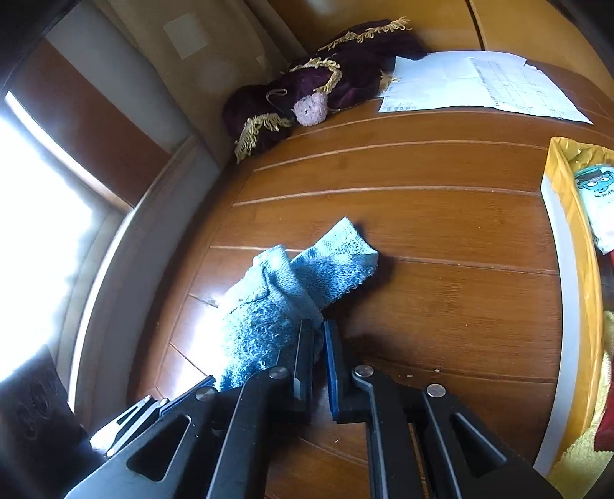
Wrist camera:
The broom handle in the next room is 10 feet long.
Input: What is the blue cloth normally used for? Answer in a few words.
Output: Wiping or drying things
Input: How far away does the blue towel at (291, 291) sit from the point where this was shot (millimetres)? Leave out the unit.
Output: 122
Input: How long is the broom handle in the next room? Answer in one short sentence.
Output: The broom handle is 10 feet long.
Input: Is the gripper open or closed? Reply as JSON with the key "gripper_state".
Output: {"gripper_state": "closed"}
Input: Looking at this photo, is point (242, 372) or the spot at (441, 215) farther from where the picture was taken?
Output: spot at (441, 215)
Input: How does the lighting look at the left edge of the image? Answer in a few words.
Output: Very bright and overexposed
